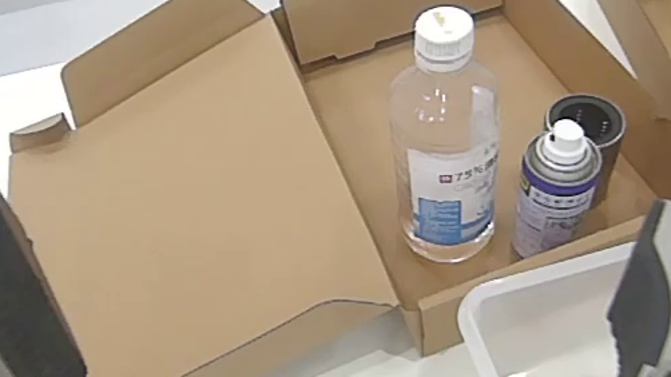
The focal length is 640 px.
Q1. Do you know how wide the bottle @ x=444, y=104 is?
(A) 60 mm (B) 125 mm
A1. A

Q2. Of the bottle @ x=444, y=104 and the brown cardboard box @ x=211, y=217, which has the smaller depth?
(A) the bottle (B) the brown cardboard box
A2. A

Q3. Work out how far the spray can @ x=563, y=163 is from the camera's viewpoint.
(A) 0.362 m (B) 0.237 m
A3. A

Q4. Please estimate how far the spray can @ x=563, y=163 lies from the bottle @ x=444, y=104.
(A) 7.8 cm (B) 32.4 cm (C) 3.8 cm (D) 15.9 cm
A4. A

